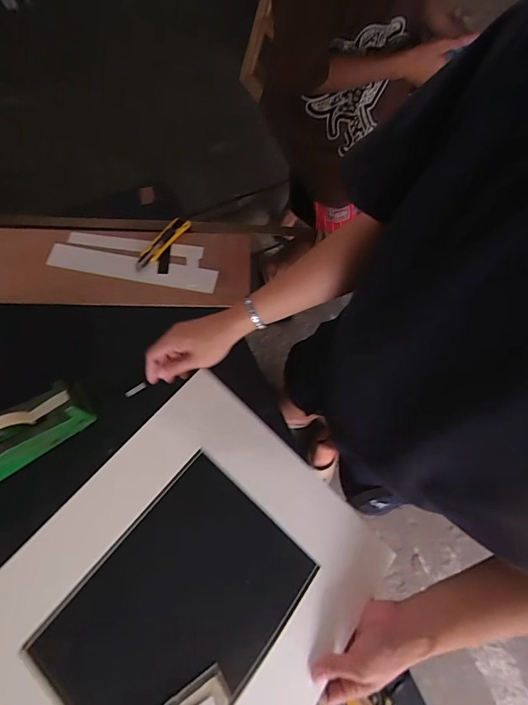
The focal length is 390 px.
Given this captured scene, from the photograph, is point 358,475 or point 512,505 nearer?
point 512,505

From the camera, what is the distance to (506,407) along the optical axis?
286 millimetres

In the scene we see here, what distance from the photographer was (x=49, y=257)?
0.796m

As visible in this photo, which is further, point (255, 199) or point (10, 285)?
point (255, 199)

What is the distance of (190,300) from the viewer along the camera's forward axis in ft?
2.592

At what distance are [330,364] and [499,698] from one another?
136.1cm

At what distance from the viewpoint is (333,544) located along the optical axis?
0.543 meters

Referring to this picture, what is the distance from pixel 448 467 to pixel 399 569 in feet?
3.762

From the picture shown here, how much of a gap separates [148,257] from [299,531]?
1.942 ft

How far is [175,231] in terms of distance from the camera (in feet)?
2.700

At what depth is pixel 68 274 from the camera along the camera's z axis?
803 millimetres

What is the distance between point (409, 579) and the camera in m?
1.330

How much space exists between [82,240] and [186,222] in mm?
232

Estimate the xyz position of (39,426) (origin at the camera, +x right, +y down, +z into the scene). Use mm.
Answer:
(-369, 116, 640)

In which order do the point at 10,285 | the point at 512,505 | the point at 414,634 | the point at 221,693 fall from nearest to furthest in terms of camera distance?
1. the point at 512,505
2. the point at 414,634
3. the point at 221,693
4. the point at 10,285

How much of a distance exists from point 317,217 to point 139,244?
1.574ft

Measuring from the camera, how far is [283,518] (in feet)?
1.735

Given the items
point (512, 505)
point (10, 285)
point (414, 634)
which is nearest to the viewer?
point (512, 505)

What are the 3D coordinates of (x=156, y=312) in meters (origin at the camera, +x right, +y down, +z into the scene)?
(-0.228, -0.089, 0.802)

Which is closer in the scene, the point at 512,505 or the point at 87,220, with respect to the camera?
the point at 512,505

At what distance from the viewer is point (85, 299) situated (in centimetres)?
78.9

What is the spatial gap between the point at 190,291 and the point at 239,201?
1075mm

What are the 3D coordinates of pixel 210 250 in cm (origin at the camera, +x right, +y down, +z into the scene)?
(-11.9, -22.8, 82.4)
